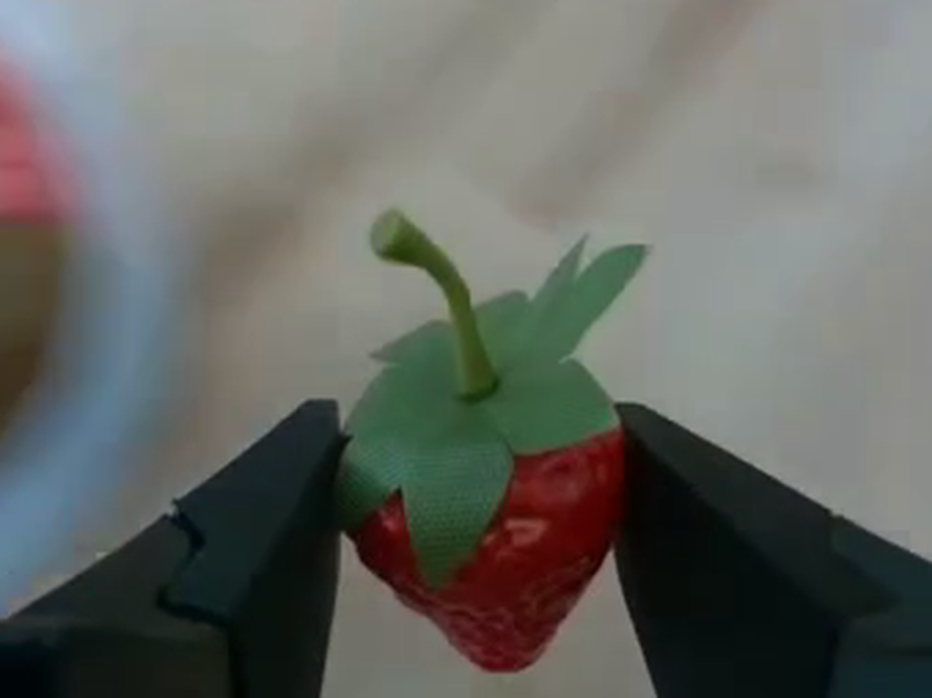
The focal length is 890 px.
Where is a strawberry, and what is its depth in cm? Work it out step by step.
Position in the image: (482, 465)
Edge pixels: (347, 428), (622, 466)
Apparent size = √((622 − 347)² + (466 − 428)²) = 278 px
Physical size ≈ 2.9 cm
Distance from the camera = focal length × physical size ÷ apparent size = 890 × 2.9 ÷ 278 = 9.3 cm
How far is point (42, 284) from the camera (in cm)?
18.3
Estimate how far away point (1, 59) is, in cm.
22.3
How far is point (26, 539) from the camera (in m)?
0.18
